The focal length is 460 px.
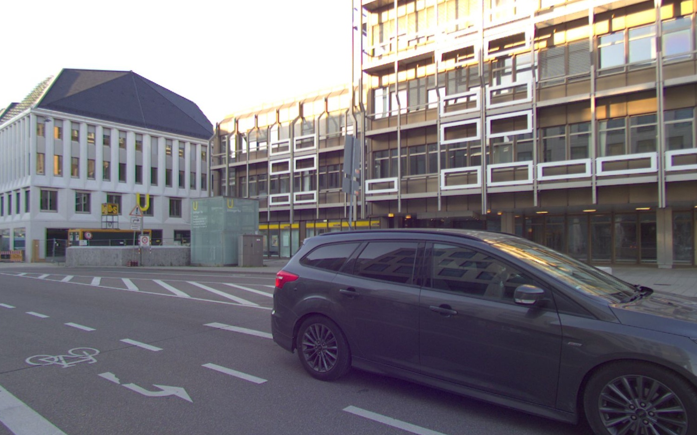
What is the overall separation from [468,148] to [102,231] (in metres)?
35.1

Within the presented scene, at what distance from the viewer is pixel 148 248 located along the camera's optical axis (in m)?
26.1

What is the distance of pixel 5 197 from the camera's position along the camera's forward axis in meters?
43.2

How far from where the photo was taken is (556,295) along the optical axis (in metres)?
3.36

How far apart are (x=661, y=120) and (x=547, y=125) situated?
191 inches

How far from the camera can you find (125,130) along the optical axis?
45.4 metres

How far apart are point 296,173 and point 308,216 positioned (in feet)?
11.0

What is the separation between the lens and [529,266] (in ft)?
11.5

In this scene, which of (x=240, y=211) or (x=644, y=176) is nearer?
(x=644, y=176)

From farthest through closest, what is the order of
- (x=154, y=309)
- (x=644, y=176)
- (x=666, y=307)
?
1. (x=644, y=176)
2. (x=154, y=309)
3. (x=666, y=307)

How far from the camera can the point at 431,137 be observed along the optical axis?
27867 mm

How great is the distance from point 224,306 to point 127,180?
41.8 metres

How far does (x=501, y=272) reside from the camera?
4.77 meters

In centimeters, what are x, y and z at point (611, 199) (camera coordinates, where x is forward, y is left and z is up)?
(2269, -1230, 82)

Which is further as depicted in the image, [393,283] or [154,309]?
[154,309]

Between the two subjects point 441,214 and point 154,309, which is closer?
point 154,309

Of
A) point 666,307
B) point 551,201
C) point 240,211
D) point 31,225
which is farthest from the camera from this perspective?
point 31,225

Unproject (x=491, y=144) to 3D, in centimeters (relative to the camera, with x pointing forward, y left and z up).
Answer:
(2600, -772, 388)

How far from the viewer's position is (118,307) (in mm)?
9219

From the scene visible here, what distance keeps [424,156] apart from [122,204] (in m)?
31.0

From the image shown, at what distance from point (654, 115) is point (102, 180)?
4352 cm

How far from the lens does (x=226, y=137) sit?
138 feet

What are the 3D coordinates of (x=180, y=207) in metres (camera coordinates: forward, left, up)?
(50.42, 18.72, 1.13)
